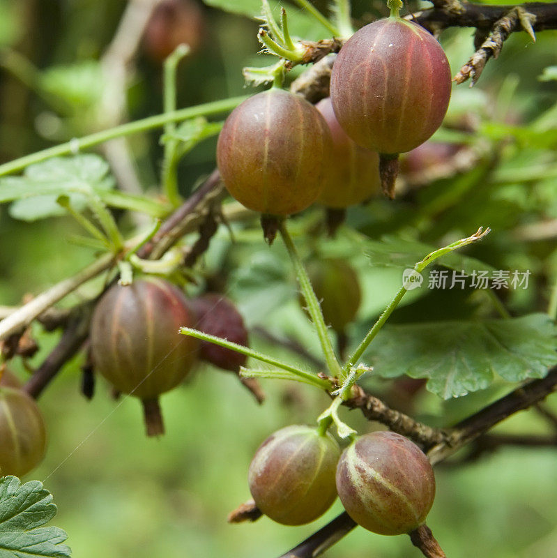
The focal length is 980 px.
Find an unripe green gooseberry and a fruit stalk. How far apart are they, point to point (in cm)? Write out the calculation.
Unripe green gooseberry: at (143, 342), depth ≈ 15.1 cm
Fruit stalk: at (312, 304), depth ≈ 14.2 cm
Gap in the image plane ≈ 2.6 cm
Depth gap = 15.1 - 14.2 = 0.9 cm
Straight-line distance = √(gap in the image plane² + depth gap²) = √(2.6² + 0.9²) = 2.8 cm
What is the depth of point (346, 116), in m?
0.13
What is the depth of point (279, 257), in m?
0.23
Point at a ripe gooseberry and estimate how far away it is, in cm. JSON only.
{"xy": [390, 89], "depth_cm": 13.1}
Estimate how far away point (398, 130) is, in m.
0.13
